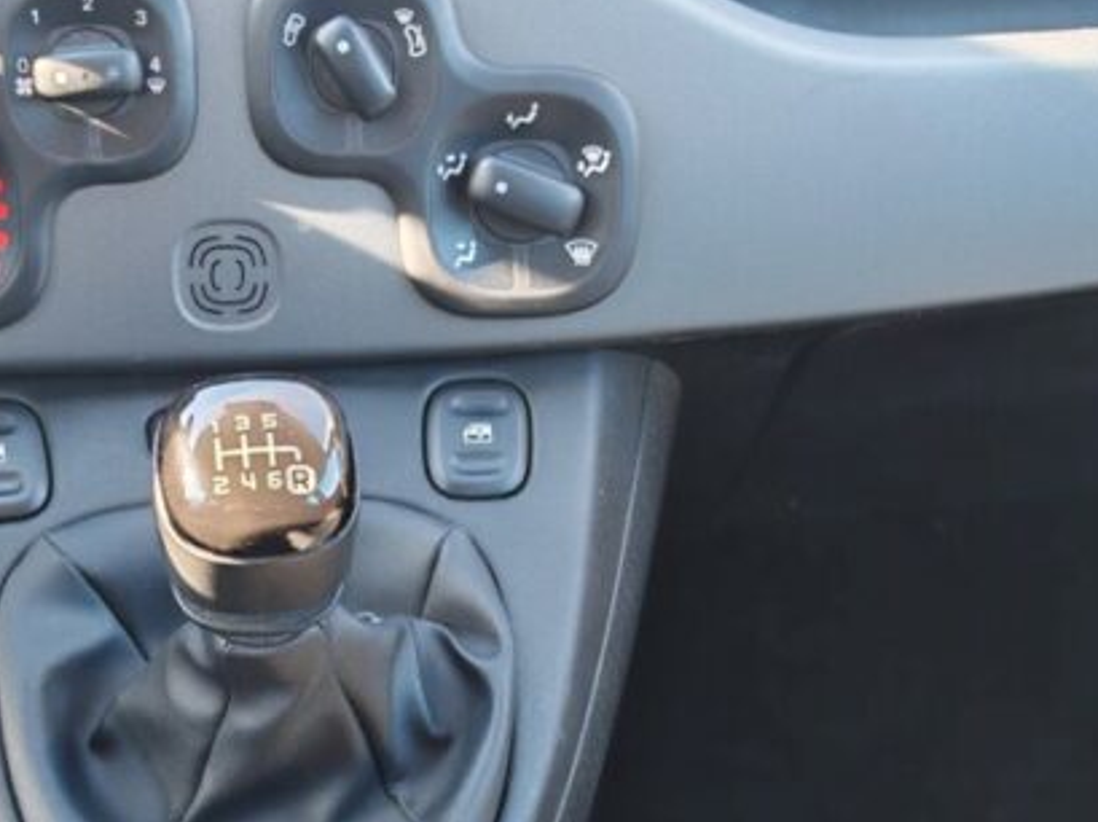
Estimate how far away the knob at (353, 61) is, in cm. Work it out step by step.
Edges: (353, 16), (353, 116)
True span ~ 2.8 cm
Apparent span = 116 - 16 = 100 px
Focal length ~ 2140 px
Distance = focal length * true span / apparent span = 2140 * 2.8 / 100 = 59.9 cm
